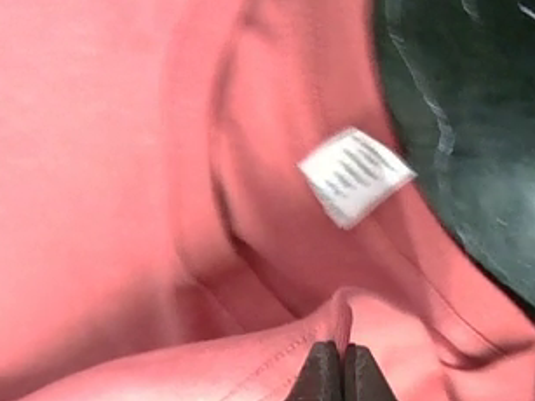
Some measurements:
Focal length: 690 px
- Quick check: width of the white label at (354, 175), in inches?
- 1.2 inches
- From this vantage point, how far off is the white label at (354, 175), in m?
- 0.230 meters
